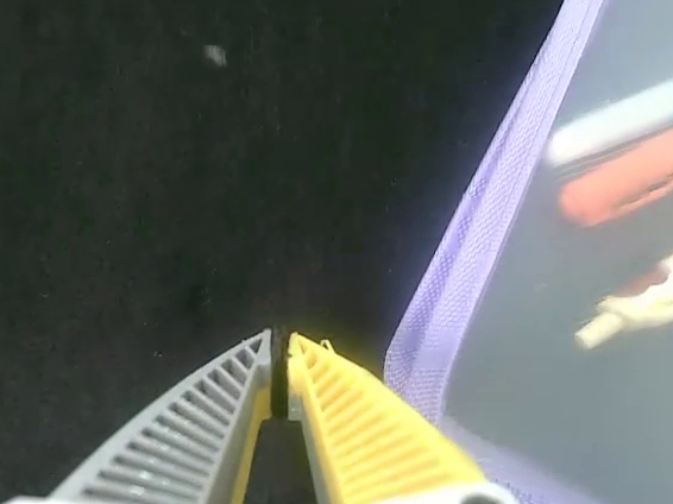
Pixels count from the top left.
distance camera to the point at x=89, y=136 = 6.6 inches.
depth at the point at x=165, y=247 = 6.4 inches.
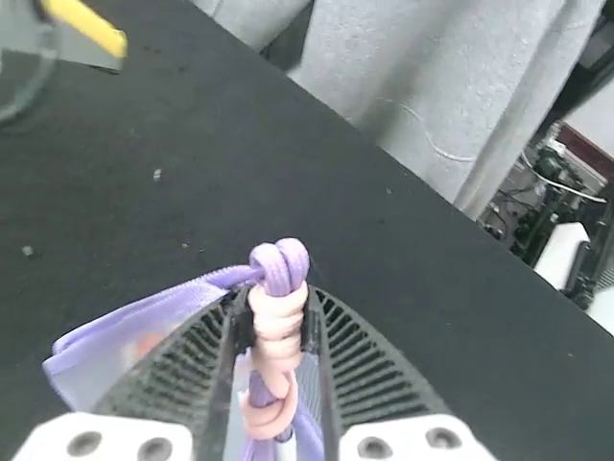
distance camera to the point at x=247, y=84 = 18.3 inches.
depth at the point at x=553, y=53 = 18.2 inches.
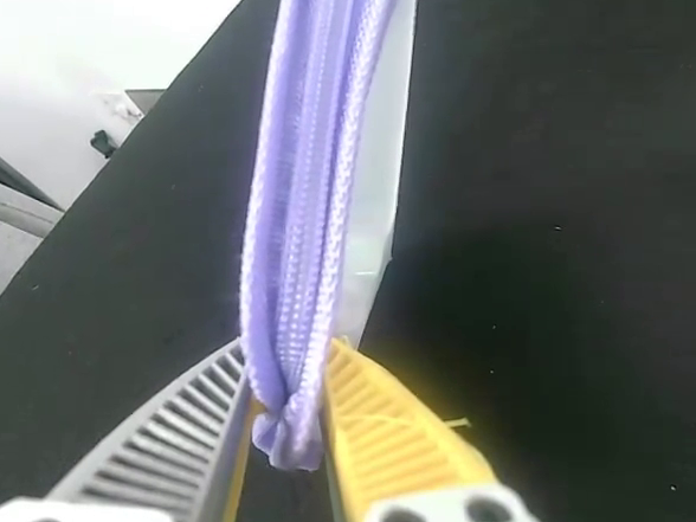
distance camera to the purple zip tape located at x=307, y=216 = 4.3 inches.
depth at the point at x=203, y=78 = 19.1 inches.
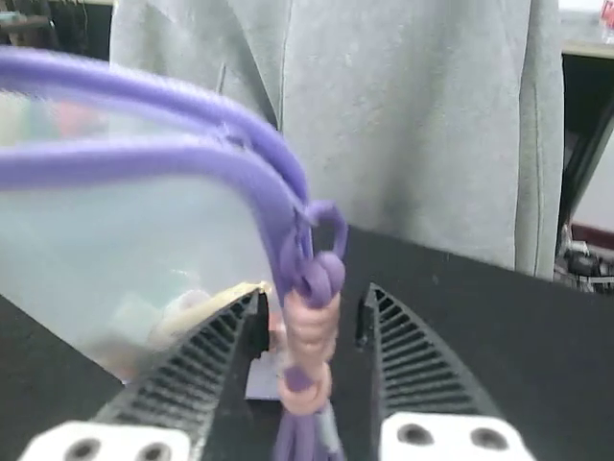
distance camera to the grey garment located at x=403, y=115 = 18.1 inches.
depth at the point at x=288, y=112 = 19.7 inches.
